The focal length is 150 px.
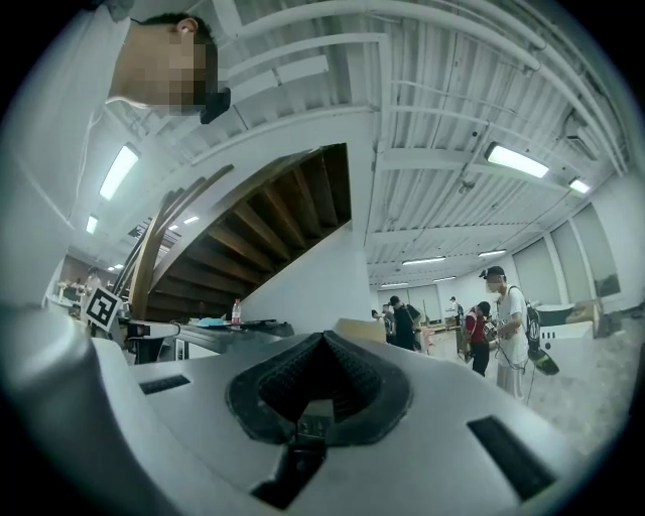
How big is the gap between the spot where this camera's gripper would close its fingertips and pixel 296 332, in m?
1.987

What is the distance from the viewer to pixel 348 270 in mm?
2063

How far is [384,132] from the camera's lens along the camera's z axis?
0.843 meters

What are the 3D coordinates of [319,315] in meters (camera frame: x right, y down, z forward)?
(-0.037, 0.748, 1.890)

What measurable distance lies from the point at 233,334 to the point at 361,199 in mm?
1664

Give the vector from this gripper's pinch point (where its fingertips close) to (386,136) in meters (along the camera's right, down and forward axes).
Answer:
(0.459, -0.916, 0.769)

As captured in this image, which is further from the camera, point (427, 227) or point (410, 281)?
point (410, 281)

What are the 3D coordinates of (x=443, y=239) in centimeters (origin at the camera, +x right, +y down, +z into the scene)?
(273.2, -41.5, 291.9)

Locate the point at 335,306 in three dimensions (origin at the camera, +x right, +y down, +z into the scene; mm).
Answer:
(158, 636, 1919)

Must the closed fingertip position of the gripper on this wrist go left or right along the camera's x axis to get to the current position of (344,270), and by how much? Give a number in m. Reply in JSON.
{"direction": "right", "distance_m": 0.297}

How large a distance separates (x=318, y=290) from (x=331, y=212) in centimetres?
102.3

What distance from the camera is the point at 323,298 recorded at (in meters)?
1.956

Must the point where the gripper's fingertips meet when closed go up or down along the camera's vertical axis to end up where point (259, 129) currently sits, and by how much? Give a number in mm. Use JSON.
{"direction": "up", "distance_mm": 968}

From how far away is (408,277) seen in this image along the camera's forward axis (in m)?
3.926

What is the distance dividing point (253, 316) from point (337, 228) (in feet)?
5.642

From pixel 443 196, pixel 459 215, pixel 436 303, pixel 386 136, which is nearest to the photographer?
pixel 386 136

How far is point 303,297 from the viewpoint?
197.3cm

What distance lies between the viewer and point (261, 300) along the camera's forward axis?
201.6cm

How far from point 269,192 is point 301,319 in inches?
60.26

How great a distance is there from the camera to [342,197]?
1.799 m

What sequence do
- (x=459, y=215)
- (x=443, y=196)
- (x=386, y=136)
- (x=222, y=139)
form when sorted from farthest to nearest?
(x=459, y=215) > (x=443, y=196) > (x=222, y=139) > (x=386, y=136)

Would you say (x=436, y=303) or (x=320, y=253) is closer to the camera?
(x=320, y=253)

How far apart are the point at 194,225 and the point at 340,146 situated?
141.1cm

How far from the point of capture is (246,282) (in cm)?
204.1

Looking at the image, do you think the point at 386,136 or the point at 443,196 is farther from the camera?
the point at 443,196

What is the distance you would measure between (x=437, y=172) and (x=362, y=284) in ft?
5.615

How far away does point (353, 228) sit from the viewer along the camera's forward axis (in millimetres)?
2146
